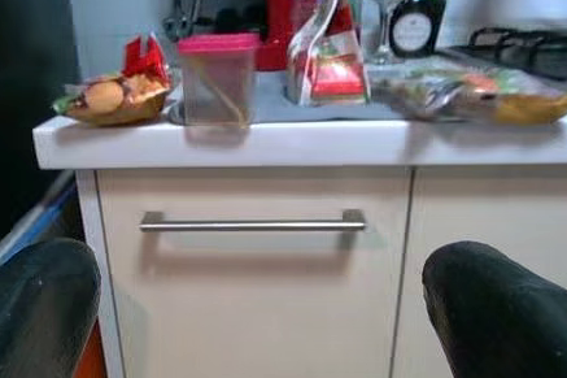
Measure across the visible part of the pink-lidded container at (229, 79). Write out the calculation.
Real size ≈ 6.1 cm
Edge pixels: (183, 79), (254, 79)
Size in the image = 254 - 183 = 71 px
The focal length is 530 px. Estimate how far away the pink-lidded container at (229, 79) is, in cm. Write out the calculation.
Depth = focal length * real size / size in the image = 530 * 6.1 / 71 = 45.5 cm
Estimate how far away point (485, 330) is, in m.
0.08
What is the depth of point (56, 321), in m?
0.08
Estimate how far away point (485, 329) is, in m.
0.08
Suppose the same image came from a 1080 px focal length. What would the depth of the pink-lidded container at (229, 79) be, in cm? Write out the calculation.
Depth = focal length * real size / size in the image = 1080 * 6.1 / 71 = 92.8 cm
